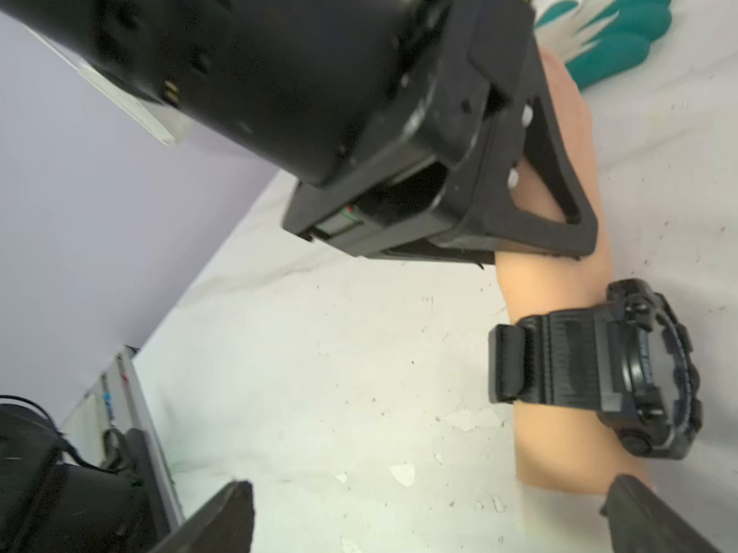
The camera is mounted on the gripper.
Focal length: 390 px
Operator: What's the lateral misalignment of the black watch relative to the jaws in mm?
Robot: 56mm to the right.
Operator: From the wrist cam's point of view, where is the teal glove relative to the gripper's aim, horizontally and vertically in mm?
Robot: 130mm to the right, then 108mm up.
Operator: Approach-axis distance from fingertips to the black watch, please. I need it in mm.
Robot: Roughly 38mm.
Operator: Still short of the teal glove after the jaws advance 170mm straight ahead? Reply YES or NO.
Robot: YES.
